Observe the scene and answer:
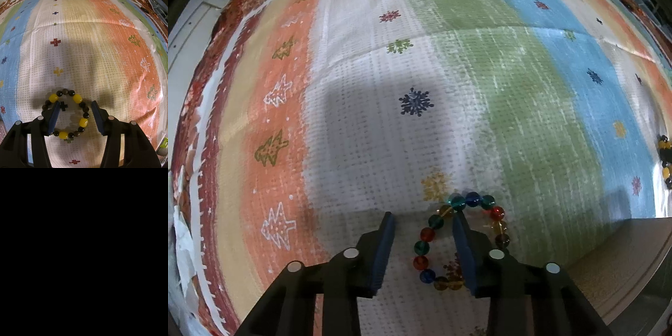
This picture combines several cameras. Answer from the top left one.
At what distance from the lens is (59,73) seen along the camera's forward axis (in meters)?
0.125

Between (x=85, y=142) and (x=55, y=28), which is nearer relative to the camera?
(x=85, y=142)

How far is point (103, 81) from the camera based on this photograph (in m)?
0.130

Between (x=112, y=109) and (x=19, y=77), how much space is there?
0.587 feet

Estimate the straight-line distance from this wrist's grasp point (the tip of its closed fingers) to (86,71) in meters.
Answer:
0.058

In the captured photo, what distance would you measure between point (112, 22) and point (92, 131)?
0.838 ft

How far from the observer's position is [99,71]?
0.435 feet

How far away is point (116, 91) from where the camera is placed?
0.128 metres

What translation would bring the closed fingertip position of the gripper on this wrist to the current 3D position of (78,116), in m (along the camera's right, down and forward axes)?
(0.003, 0.015, -0.012)

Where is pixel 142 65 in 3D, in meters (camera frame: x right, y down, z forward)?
(0.136, -0.042, 0.144)

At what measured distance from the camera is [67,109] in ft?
0.386

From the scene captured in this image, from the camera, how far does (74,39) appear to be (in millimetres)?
137

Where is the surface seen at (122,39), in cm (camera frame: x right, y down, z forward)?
(9.4, -10.3, 15.0)

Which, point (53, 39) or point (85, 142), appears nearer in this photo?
point (85, 142)

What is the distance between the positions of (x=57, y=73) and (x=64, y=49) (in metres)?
0.048

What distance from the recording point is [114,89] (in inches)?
5.04

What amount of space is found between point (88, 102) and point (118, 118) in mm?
61

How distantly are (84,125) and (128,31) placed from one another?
24.9 centimetres

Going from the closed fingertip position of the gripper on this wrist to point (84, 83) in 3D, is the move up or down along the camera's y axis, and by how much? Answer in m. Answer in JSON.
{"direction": "up", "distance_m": 0.037}

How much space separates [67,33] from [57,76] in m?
0.092

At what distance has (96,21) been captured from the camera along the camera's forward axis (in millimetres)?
150

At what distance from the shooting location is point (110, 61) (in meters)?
0.138

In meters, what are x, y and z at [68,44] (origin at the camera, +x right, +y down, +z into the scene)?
(-0.029, -0.075, 0.134)

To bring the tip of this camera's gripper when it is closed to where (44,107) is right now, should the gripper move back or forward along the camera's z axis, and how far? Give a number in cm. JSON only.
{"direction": "back", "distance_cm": 2.0}

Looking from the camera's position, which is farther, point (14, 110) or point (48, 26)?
point (48, 26)
